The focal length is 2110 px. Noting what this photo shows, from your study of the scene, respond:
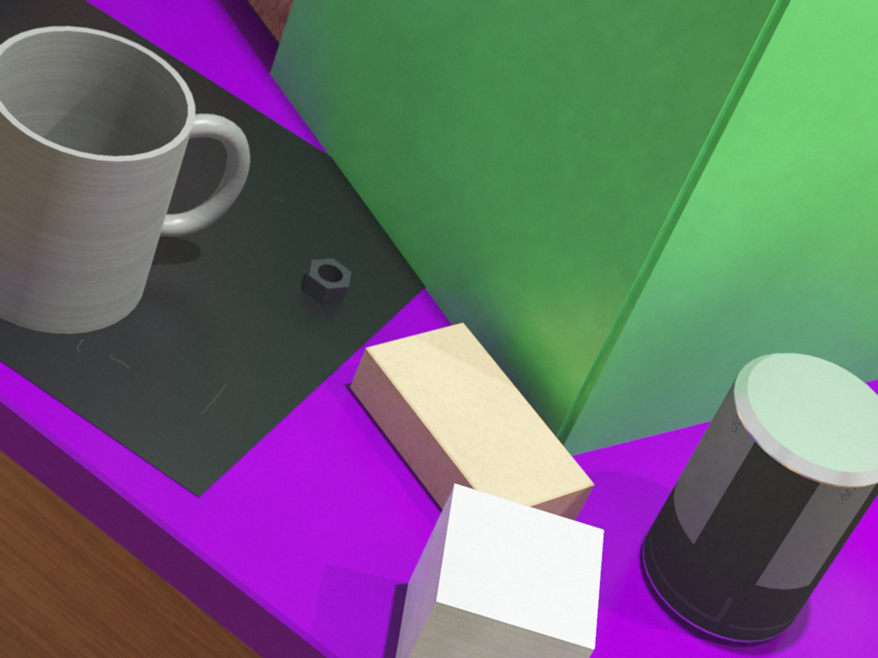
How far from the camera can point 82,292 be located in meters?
0.90

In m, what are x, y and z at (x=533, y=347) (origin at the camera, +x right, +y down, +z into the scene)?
(0.042, 0.008, 0.952)

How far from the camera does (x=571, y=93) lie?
2.952 feet

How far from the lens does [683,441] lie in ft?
3.26

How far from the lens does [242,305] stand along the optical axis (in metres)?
0.96

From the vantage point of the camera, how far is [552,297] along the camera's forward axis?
36.78 inches

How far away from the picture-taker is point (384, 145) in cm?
102.4

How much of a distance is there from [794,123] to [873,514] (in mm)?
231

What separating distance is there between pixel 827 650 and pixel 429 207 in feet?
0.90

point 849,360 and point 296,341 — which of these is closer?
point 296,341

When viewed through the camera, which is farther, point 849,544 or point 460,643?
point 849,544

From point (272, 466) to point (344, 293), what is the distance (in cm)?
11.6

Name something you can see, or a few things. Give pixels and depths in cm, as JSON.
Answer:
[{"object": "block", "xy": [503, 584], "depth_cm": 80.4}, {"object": "can", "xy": [767, 497], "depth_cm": 85.0}]

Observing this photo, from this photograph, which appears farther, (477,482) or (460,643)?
(477,482)

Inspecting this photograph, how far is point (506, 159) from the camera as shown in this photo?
0.94 meters

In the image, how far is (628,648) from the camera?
34.90 inches

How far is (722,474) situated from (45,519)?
878mm

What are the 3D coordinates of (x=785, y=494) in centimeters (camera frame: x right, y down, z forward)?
(13.9, 6.6, 84.5)
